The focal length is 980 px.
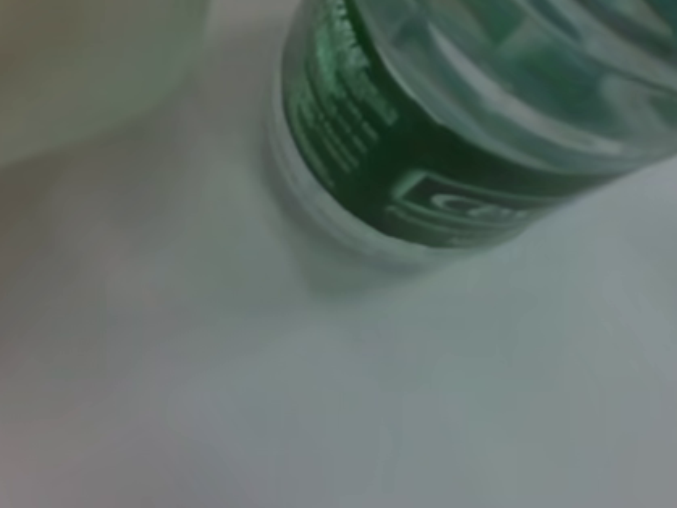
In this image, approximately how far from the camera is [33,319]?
18.9cm

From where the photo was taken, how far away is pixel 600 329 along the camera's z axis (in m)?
0.21

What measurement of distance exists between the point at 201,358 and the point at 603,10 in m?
0.12

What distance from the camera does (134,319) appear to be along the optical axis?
193 millimetres

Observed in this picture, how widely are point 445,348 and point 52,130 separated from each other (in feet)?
0.29

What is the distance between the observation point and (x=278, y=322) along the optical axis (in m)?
0.20

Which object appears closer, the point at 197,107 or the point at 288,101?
the point at 288,101

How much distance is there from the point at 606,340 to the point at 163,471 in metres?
0.10

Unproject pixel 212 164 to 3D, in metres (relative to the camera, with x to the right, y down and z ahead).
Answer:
(-0.026, -0.018, 0.201)

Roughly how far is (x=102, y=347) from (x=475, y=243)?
0.07 m

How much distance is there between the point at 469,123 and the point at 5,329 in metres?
0.11

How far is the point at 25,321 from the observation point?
18.9 centimetres

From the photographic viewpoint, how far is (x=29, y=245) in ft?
0.63

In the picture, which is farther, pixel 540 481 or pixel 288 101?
pixel 540 481

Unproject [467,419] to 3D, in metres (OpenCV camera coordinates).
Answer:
(0.027, 0.034, 0.202)

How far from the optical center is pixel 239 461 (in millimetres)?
192

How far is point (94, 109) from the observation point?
196mm

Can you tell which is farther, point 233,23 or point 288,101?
point 233,23

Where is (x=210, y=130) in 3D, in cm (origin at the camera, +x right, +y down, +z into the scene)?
(-2.6, -2.5, 20.2)

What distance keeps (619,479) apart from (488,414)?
0.102 feet

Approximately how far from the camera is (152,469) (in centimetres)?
18.8
